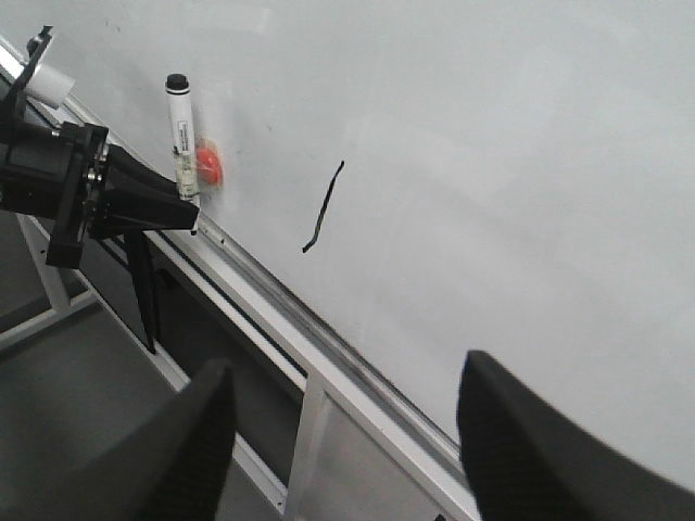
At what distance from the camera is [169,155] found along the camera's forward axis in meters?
0.440

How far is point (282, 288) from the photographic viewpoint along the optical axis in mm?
409

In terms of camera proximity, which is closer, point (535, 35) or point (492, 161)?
point (535, 35)

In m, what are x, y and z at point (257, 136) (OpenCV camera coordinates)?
(-0.060, -0.072, 0.338)

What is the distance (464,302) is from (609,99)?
125 mm

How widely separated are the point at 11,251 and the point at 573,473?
121.8 cm

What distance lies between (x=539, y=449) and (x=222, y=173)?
1.141 ft

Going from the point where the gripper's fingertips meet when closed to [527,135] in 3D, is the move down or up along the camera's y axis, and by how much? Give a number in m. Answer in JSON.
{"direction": "up", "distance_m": 0.077}

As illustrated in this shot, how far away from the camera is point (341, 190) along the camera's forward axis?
0.998 ft

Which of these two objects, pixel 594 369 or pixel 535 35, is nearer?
pixel 535 35

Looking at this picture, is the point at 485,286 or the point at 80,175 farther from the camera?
the point at 80,175

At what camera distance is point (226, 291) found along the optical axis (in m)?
0.476

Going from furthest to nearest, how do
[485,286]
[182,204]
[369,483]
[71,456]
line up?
[71,456]
[369,483]
[182,204]
[485,286]

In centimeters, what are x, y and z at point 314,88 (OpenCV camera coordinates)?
(-2.0, -8.5, 28.2)

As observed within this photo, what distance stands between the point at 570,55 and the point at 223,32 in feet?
0.683

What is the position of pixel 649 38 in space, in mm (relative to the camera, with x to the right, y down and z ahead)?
(93, -66, 168)

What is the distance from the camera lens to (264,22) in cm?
28.6

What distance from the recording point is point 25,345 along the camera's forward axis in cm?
124.2

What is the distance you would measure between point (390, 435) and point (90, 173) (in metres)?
0.274

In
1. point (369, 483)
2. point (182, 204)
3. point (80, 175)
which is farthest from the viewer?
point (369, 483)

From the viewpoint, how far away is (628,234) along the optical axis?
200 millimetres

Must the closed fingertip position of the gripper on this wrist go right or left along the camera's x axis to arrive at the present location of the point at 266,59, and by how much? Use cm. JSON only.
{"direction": "left", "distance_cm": 4.8}

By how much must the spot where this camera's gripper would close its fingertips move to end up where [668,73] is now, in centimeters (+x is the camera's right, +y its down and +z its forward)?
(9.9, -8.7, 5.1)

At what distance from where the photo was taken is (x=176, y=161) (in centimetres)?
37.7

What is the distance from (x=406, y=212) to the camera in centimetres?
27.5

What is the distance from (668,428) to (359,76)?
0.677ft

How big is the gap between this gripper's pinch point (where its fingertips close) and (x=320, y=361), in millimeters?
314
